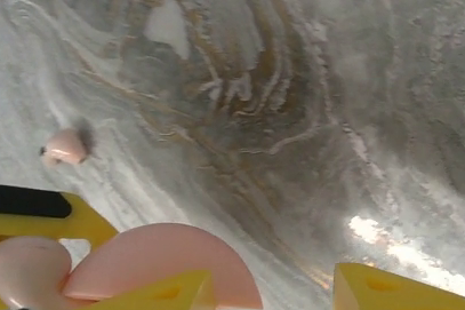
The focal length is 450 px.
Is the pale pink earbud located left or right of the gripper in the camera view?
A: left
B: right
A: left
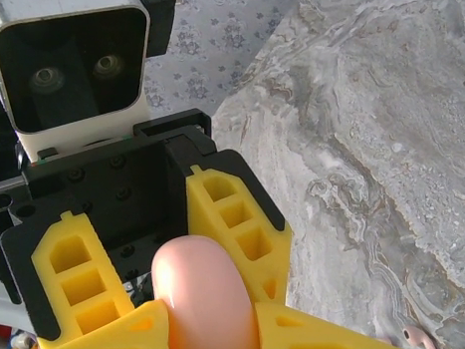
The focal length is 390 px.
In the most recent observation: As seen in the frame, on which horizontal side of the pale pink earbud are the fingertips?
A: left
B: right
A: left
